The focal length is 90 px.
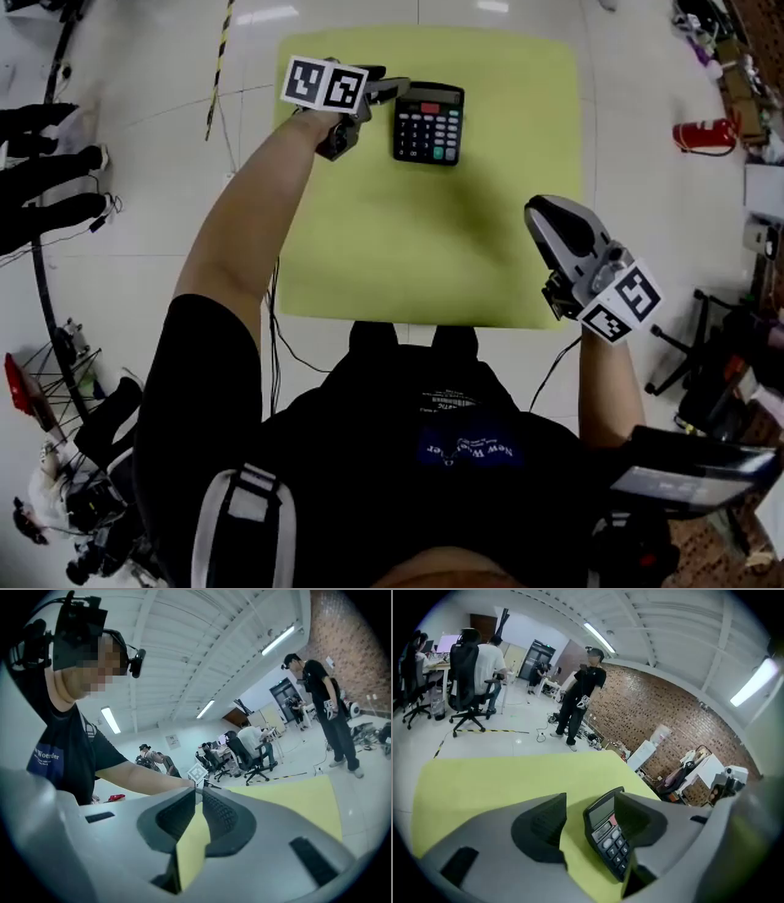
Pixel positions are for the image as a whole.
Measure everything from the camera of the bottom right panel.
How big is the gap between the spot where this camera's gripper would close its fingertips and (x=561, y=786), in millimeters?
110

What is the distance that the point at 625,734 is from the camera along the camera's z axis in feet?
8.218

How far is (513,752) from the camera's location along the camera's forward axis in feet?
2.992

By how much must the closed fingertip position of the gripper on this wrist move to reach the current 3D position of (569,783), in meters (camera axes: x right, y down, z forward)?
(-0.058, 0.031, 0.092)

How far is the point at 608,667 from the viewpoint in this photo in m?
2.782

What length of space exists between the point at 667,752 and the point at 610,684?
106.28 inches

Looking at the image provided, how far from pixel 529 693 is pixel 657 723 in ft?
14.997

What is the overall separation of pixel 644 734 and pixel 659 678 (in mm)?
1616

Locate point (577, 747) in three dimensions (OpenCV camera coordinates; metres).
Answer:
(-0.261, 0.000, 1.837)

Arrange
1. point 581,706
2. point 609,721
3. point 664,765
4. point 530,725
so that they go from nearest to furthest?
point 581,706
point 530,725
point 664,765
point 609,721

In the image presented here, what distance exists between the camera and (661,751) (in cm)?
187.4

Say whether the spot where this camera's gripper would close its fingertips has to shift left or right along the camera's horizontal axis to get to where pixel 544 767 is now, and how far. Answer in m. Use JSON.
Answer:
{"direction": "left", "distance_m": 0.118}

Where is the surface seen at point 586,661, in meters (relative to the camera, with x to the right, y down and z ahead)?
(-0.212, -4.063, 3.445)

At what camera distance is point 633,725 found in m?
2.341

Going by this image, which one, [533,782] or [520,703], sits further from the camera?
[520,703]

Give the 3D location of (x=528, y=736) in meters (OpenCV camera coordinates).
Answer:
(-0.975, -0.172, 1.276)

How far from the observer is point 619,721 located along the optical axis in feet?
8.615

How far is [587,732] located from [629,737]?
3.790 feet

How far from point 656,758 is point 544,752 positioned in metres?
2.363

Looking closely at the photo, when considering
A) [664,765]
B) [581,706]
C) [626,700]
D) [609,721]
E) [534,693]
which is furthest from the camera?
[534,693]

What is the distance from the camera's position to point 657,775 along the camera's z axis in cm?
190.1

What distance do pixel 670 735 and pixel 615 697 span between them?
1.934 metres

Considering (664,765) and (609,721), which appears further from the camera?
(609,721)

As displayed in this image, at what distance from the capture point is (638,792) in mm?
290

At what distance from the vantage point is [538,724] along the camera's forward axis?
1.696 metres

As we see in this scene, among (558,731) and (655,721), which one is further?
(655,721)

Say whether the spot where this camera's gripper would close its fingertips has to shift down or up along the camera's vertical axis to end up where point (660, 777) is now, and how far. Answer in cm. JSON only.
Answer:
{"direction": "down", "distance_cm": 66.5}
